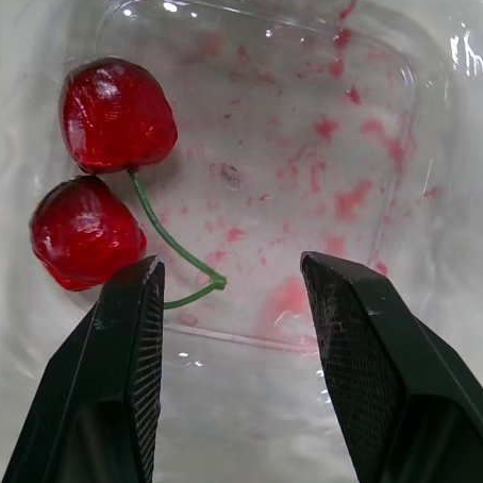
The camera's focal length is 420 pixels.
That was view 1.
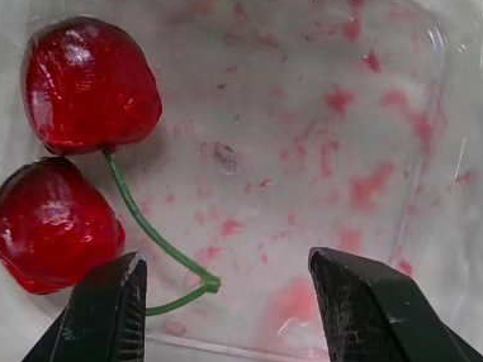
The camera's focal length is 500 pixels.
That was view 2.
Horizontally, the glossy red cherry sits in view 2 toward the left.
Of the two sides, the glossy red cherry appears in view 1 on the left.
